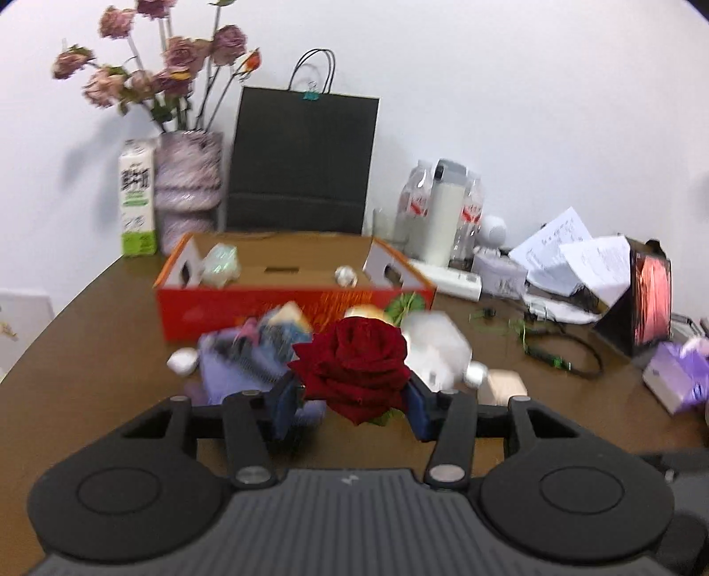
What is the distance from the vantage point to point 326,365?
136mm

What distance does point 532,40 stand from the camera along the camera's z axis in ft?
1.897

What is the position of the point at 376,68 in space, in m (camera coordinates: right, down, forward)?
(0.053, -0.492, 0.591)

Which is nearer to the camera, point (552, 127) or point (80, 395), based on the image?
point (80, 395)

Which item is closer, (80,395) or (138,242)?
(80,395)

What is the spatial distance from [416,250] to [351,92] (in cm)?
37.0

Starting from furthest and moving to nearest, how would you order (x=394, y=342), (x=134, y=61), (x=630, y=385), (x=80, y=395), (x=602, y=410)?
(x=134, y=61) → (x=630, y=385) → (x=602, y=410) → (x=80, y=395) → (x=394, y=342)

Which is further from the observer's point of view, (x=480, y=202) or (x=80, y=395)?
(x=480, y=202)

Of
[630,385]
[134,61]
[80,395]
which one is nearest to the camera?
[80,395]

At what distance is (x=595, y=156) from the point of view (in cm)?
74.5

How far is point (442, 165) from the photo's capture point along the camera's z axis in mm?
572

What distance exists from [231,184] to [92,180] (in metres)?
0.396

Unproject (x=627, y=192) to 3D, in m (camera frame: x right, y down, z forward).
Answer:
(0.963, -0.366, 0.814)

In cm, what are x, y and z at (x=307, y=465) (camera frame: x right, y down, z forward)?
(-3.4, 13.0, 23.1)

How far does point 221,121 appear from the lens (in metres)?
0.582

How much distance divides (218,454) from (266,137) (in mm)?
510

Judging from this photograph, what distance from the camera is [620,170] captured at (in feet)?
2.542

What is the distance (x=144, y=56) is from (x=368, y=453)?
0.833 m

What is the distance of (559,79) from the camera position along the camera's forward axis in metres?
0.632

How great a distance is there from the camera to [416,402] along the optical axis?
116 mm

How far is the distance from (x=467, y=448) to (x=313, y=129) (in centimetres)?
58.5

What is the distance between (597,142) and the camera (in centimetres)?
72.5

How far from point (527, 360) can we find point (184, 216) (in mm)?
621
